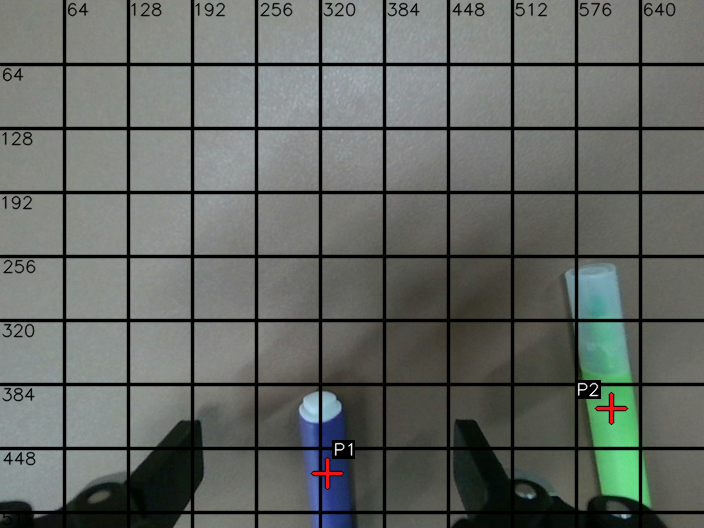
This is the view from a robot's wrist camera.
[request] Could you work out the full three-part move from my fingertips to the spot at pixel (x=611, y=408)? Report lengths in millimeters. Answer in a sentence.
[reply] In gripper coordinates, the offset from the fingertips to the spot at pixel (x=611, y=408) is 99mm to the right, 15mm up and 16mm back.
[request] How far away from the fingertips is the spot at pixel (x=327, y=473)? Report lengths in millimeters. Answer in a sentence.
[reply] The separation between the fingertips and the spot at pixel (x=327, y=473) measures 16mm.
